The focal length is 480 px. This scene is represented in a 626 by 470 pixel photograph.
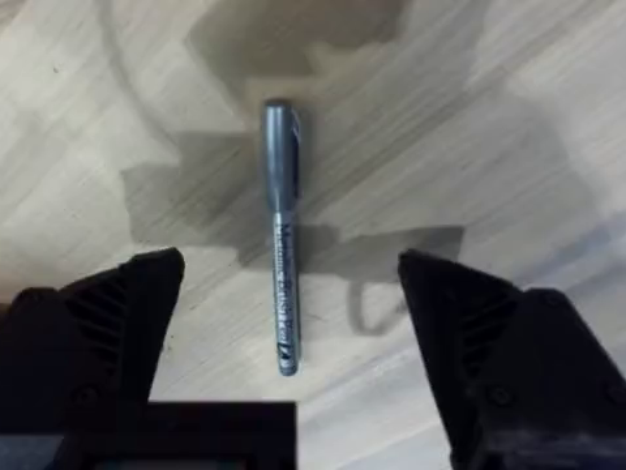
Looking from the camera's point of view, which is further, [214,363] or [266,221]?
[214,363]

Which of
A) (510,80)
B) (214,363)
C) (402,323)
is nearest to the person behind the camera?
(510,80)

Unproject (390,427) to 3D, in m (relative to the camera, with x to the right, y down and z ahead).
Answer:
(0.044, 0.110, 0.278)

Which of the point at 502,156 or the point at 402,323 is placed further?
the point at 402,323

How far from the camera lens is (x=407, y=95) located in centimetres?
18.1

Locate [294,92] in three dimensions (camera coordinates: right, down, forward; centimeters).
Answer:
(-0.7, -5.5, 18.2)

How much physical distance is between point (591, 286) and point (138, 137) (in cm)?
20.9

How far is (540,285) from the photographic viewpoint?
0.728ft

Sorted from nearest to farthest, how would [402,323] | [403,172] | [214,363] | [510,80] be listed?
[510,80] → [403,172] → [402,323] → [214,363]

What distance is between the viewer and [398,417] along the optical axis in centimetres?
27.3

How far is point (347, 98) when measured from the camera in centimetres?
18.3

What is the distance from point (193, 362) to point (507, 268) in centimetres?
16.7

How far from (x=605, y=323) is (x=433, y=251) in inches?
3.60

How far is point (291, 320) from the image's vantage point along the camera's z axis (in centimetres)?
22.8

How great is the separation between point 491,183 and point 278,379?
15.1cm

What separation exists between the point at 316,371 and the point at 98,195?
142 mm

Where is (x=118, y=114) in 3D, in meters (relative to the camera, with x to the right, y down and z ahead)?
(-0.079, -0.049, 0.190)

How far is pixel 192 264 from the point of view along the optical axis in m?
0.226

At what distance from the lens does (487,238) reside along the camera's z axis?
0.211 m

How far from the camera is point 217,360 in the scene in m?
0.258

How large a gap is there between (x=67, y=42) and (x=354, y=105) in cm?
11.2

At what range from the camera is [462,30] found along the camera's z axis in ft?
0.554
